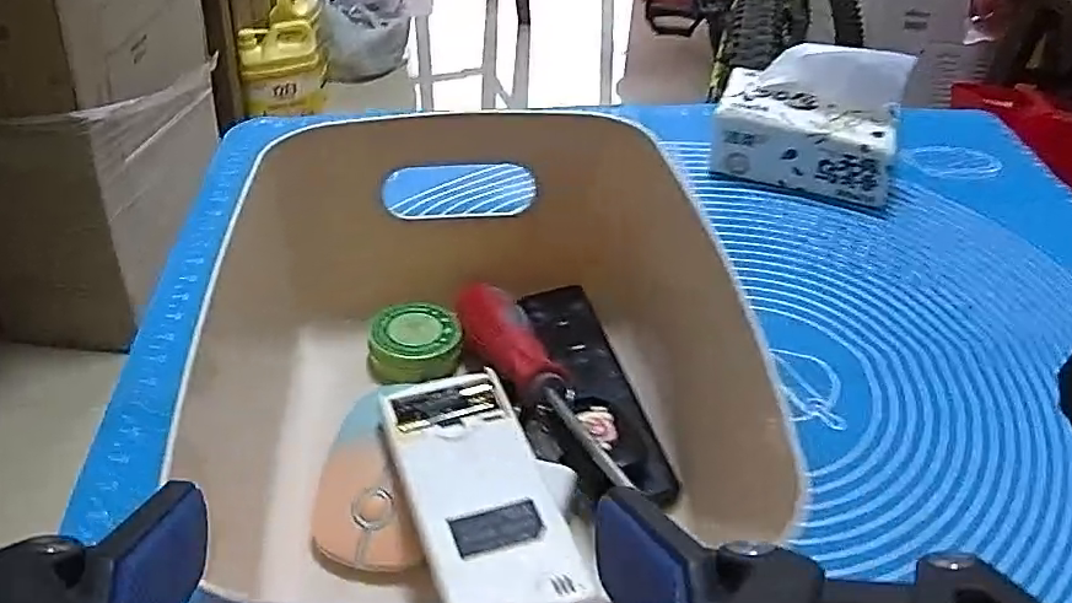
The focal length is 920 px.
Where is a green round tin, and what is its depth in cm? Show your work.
Position in the image: (413, 337)
Opposite edges: (367, 346), (461, 339)
Size in pixels = √((461 - 367)² + (346 - 339)²) = 94 px
Real size ≈ 4.9 cm
Depth = focal length × real size / size in pixels = 920 × 4.9 / 94 = 48.0 cm
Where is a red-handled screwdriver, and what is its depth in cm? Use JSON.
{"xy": [517, 337], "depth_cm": 44.7}
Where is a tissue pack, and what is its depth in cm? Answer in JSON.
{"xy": [806, 138], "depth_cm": 58.1}
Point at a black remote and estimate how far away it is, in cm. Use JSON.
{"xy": [591, 340], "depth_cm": 46.5}
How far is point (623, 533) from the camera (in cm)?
12.1
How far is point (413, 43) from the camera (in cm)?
211.3
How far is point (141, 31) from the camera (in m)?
1.141
